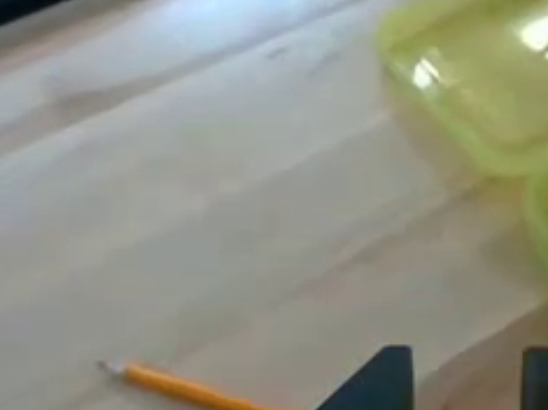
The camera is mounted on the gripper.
- How far apart, point to point, are the orange pencil seen at (206, 397) and the spot at (99, 210)?
- about 12.0 centimetres
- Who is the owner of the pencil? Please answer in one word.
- Unknown
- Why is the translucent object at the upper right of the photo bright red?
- It is yellow-green, not red.
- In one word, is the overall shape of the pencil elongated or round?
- Elongated
